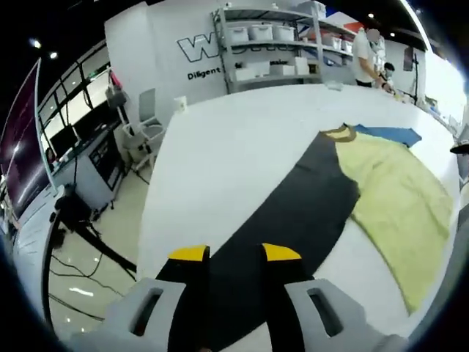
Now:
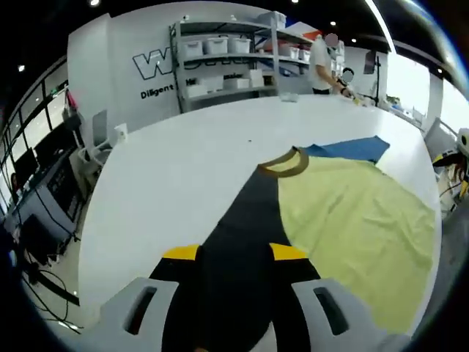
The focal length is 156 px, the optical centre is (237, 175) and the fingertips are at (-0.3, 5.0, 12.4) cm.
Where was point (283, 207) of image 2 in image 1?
[340, 159]
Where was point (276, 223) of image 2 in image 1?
[336, 169]
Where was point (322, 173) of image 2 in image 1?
[367, 144]
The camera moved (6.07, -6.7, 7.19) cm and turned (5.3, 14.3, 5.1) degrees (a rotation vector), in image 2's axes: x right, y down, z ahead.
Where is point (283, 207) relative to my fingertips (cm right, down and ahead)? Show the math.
In image 1: (340, 159)
Lens distortion: too large to triangulate
Depth by eye ≈ 22.7 cm
Right of the camera ≈ 6.9 cm
Down from the camera ≈ 4.8 cm
From the fingertips = (right, down, depth) − fingertips = (6.9, 4.8, 22.7) − (-0.3, 5.0, 12.4) = (7.2, -0.2, 10.3) cm
If I closed now, would that point be between the fingertips? no
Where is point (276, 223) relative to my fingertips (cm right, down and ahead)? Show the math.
In image 1: (336, 169)
Lens distortion: too large to triangulate
Depth by eye ≈ 20.4 cm
Right of the camera ≈ 5.4 cm
Down from the camera ≈ 6.6 cm
From the fingertips = (right, down, depth) − fingertips = (5.4, 6.6, 20.4) − (-0.3, 5.0, 12.4) = (5.7, 1.6, 8.0) cm
If I closed now, would that point be between the fingertips? no
